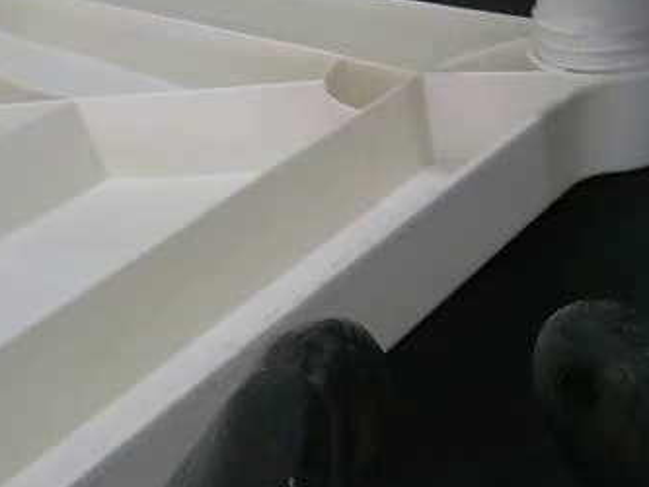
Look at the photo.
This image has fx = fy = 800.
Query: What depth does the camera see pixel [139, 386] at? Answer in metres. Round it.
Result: 0.21 m.
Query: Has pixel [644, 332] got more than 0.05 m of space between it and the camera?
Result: Yes.
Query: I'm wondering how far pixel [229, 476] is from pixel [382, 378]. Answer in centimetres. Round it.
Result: 4 cm.
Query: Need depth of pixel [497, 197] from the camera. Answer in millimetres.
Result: 220 mm.
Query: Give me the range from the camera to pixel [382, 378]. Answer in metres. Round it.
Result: 0.10 m.
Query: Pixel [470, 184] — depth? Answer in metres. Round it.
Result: 0.21 m.
